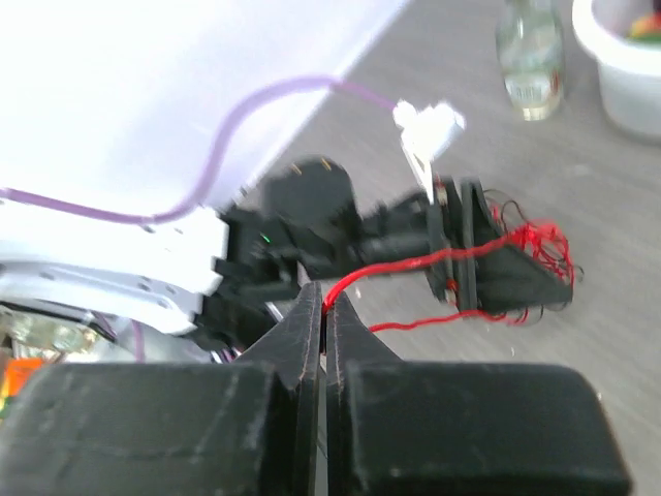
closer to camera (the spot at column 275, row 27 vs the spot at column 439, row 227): The spot at column 439, row 227.
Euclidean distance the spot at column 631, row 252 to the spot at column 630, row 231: 22 millimetres.
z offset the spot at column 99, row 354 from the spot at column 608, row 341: 388 millimetres.
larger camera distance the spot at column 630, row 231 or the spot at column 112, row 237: The spot at column 630, row 231.
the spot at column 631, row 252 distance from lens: 386 millimetres.
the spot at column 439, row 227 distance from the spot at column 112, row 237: 252 millimetres.
